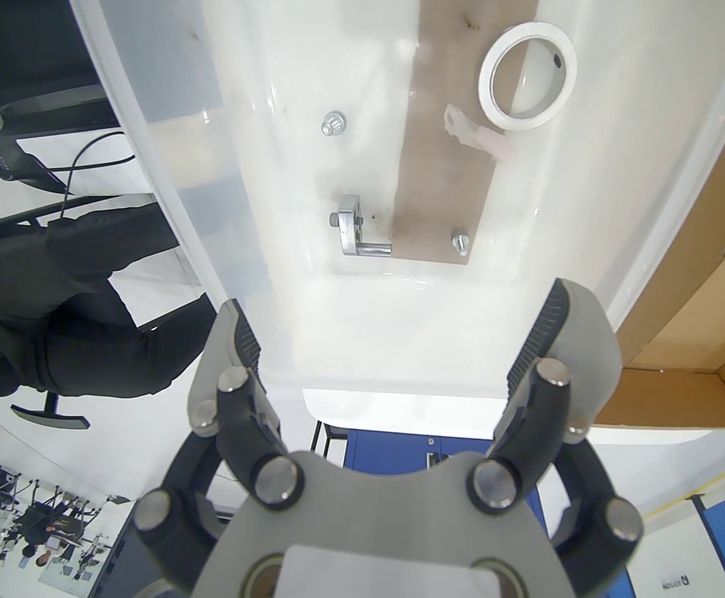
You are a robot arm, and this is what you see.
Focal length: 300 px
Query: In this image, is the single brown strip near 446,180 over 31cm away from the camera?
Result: nope
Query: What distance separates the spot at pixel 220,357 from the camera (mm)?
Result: 98mm
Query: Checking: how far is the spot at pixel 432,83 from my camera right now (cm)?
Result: 15.2cm
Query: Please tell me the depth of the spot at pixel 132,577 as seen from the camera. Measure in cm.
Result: 317.6cm
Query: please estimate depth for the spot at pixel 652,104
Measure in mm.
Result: 142mm
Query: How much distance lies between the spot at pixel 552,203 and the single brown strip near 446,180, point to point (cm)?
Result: 7.6cm
